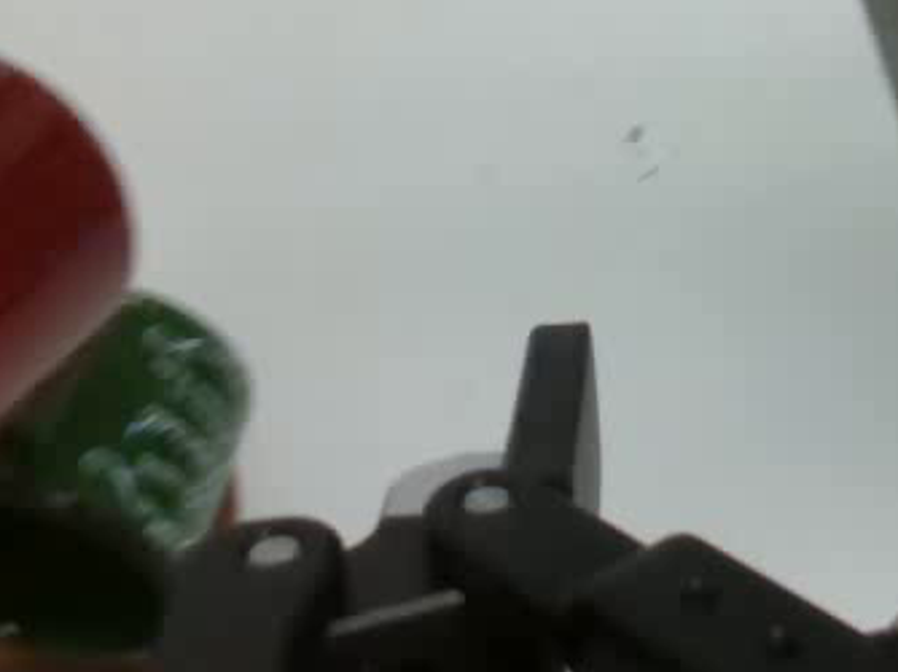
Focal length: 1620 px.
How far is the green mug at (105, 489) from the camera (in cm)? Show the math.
Real size ≈ 10.4 cm
Edge pixels: (9, 636), (210, 331)
Size in the image = √((210 - 9)² + (636 - 331)²) = 365 px
Depth = focal length · real size / size in the image = 1620 · 10.4 / 365 = 46.2 cm
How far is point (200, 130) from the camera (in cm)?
65.6
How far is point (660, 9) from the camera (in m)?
0.695
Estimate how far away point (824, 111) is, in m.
0.661
